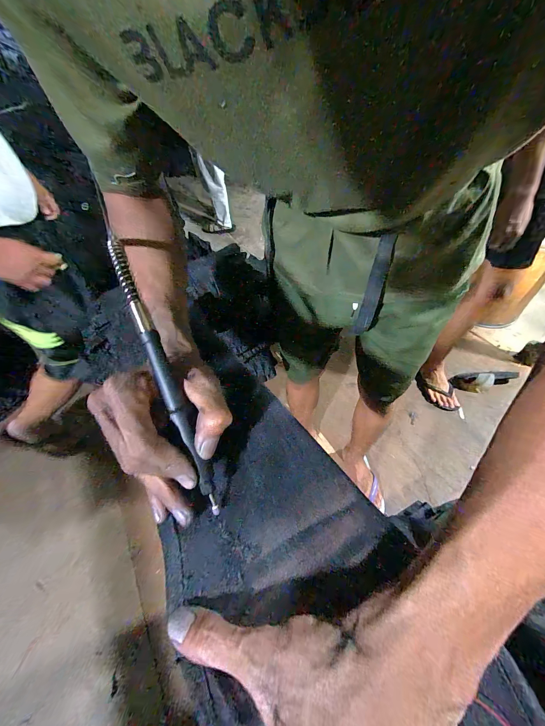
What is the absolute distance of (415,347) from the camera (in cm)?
54.5

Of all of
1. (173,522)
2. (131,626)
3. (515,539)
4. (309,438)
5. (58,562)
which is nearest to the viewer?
(515,539)

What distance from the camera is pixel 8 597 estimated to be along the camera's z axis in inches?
37.06

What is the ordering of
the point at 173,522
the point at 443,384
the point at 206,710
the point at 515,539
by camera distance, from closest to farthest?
the point at 515,539
the point at 206,710
the point at 173,522
the point at 443,384

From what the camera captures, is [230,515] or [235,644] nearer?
[235,644]

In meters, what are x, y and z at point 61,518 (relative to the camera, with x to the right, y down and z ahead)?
(-0.816, 0.601, 1.092)

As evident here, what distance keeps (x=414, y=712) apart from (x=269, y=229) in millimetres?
543

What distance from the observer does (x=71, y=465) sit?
1.174m

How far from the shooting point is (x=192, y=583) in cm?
20.1

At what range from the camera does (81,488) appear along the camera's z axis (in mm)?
1188

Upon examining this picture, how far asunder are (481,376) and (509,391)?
0.173 m

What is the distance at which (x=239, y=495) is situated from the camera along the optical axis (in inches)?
9.19

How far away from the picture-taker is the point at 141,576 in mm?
989

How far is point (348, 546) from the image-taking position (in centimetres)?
20.3

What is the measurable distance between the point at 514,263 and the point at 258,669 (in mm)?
1117

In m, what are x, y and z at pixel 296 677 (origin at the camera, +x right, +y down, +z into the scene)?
(0.012, 0.161, 0.145)

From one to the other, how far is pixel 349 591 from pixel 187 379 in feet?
0.602

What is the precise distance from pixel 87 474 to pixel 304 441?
1.337m

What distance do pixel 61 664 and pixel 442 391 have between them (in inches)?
66.06

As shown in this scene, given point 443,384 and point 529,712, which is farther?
point 443,384

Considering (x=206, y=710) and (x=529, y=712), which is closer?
(x=529, y=712)

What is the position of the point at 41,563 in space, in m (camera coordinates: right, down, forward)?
(-0.824, 0.716, 1.008)

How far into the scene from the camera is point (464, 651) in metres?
0.135
